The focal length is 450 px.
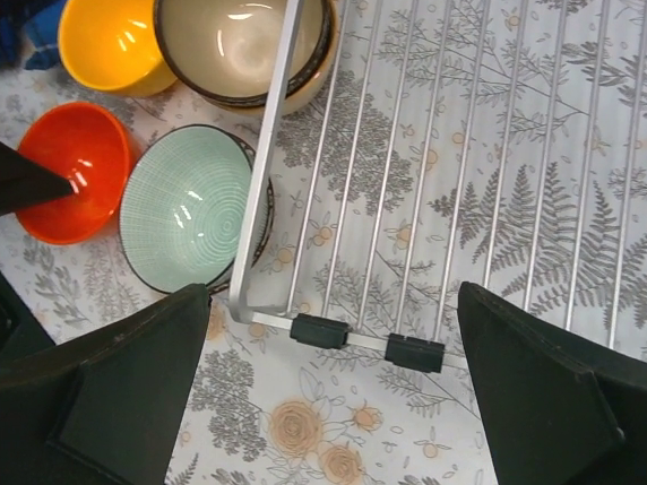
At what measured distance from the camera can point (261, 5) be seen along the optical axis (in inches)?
12.59

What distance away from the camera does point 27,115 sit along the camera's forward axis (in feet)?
1.42

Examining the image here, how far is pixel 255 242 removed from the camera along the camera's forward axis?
0.25m

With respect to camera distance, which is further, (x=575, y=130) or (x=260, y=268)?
(x=260, y=268)

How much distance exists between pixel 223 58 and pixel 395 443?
11.91 inches

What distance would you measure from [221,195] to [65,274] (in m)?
0.18

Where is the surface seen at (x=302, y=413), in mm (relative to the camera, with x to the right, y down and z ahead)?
(-15, 125, 327)

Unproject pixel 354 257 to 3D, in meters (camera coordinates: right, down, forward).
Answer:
(0.023, 0.011, 0.330)

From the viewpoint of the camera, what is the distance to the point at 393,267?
12.64 inches

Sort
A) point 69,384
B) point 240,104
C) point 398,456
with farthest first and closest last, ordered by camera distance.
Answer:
point 398,456
point 240,104
point 69,384

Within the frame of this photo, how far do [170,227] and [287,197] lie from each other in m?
0.09

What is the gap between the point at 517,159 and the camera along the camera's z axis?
0.31 meters

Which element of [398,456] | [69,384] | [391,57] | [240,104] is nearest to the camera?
[69,384]

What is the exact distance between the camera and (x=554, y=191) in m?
0.30

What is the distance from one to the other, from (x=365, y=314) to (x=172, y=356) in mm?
218

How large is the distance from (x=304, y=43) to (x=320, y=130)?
8.0 centimetres

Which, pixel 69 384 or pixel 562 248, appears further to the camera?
pixel 562 248

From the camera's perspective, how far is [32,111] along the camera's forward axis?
0.43m

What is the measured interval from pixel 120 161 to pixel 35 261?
0.14 meters

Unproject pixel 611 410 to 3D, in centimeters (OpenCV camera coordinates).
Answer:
(4.3, 2.5, 6.5)

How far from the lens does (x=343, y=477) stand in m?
0.31

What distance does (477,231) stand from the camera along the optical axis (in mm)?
308

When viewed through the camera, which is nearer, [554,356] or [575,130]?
[554,356]
